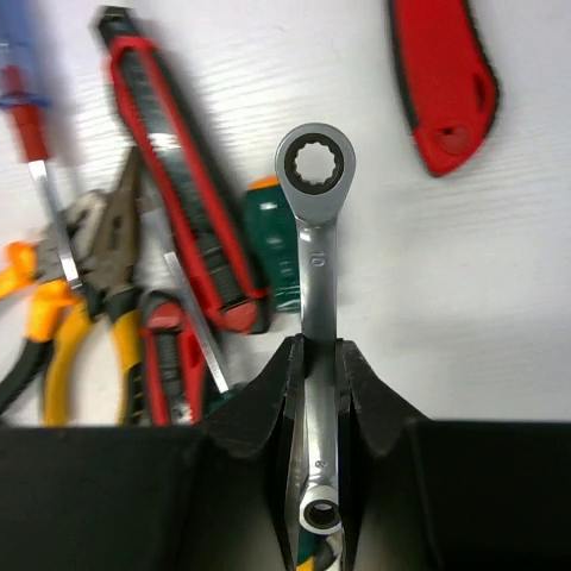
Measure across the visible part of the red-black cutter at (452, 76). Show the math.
Actual size ~ 3.7 cm
Endpoints: (400, 92), (491, 66)
Size in the image = sqrt((491 - 400)**2 + (92 - 66)**2) = 95 px
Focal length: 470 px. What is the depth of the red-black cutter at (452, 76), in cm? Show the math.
Distance from the camera = focal length * actual size / size in the image = 470 * 3.7 / 95 = 18.3 cm
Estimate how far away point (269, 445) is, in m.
0.069
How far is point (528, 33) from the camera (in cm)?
19.6
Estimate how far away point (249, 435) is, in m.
0.074
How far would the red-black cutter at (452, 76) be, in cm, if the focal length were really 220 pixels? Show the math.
Distance from the camera = focal length * actual size / size in the image = 220 * 3.7 / 95 = 8.6 cm
